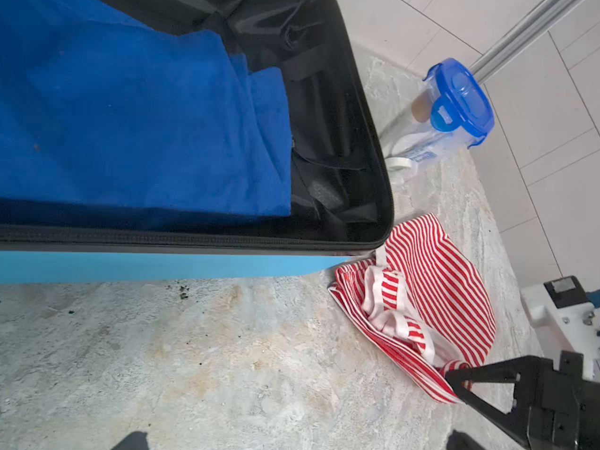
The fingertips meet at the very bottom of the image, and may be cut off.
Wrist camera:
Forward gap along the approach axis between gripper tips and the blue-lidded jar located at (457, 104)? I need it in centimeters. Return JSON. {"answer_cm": 27.7}
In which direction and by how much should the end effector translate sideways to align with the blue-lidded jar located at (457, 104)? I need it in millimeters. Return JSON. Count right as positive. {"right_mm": 156}
